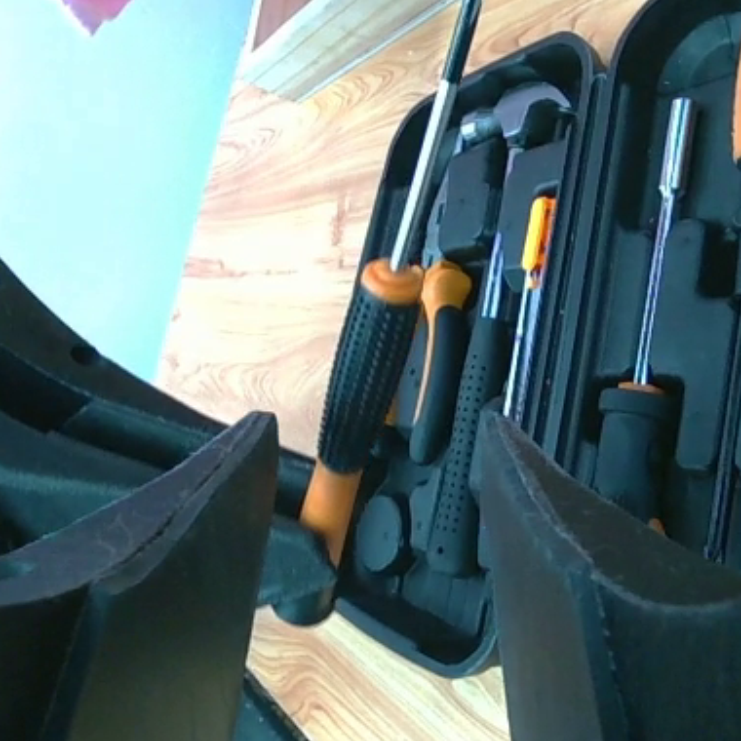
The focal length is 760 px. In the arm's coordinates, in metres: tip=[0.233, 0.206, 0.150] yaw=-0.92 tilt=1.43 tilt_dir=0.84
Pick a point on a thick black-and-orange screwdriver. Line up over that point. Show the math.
Thick black-and-orange screwdriver: pixel (373, 344)
Where the gripper would land: (376, 434)
Gap right in the picture ≈ 0.013 m
Gap up in the picture ≈ 0.011 m
Picture right, in the arm's axes = (cos(yaw), sin(yaw)) = (cos(-0.92), sin(-0.92)) = (0.606, -0.796)
Picture up, in the arm's axes = (-sin(yaw), cos(yaw)) = (0.796, 0.606)
Move = gap right × picture right + gap up × picture up = 0.013 × (0.606, -0.796) + 0.011 × (0.796, 0.606) = (0.017, -0.004) m
Target = tip + move = (0.233, 0.206) + (0.017, -0.004) = (0.250, 0.202) m
Length of the move = √(0.017² + (-0.004)²) = 0.017 m
Lined up before moving (within 0.02 m)? 0.017 < 0.02, so yes
